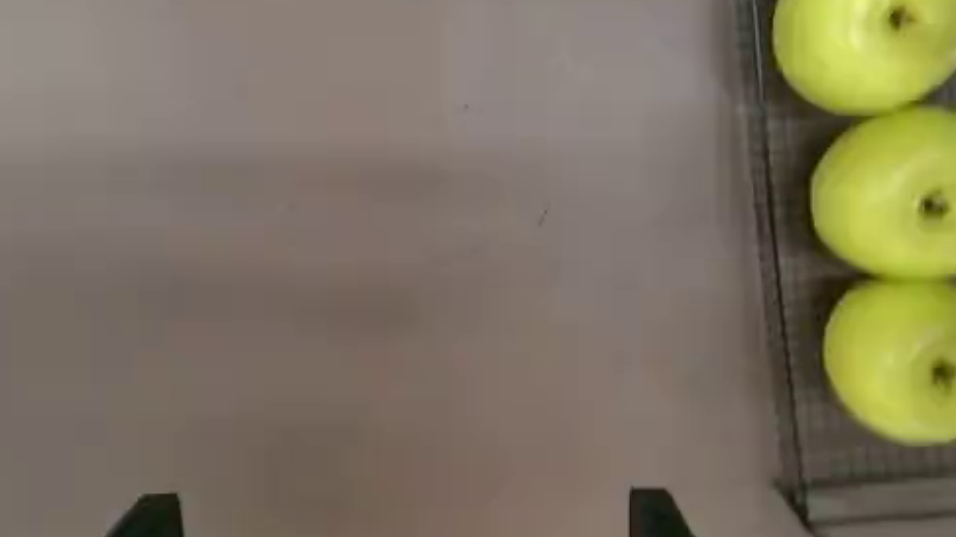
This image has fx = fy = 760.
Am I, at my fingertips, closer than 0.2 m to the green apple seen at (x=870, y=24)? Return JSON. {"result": false}
